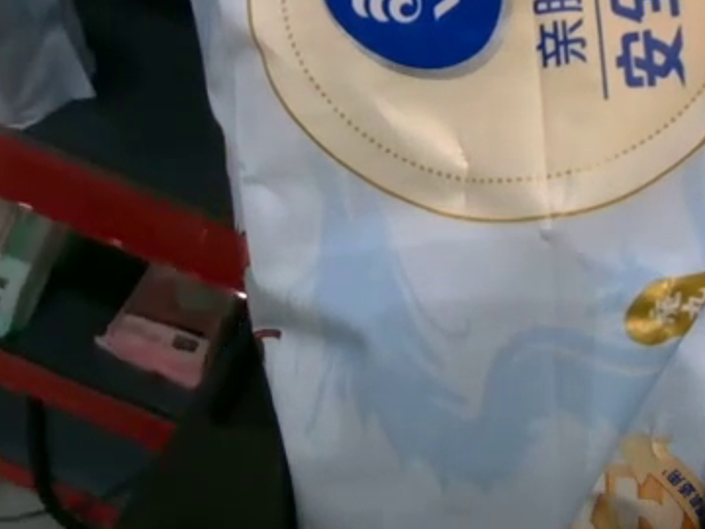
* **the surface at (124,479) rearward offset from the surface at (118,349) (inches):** 11.9
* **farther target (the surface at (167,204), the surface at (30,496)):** surface at (30,496)
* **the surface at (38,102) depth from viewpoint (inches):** 15.2
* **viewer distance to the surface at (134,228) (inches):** 15.0
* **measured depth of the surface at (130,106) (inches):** 15.8
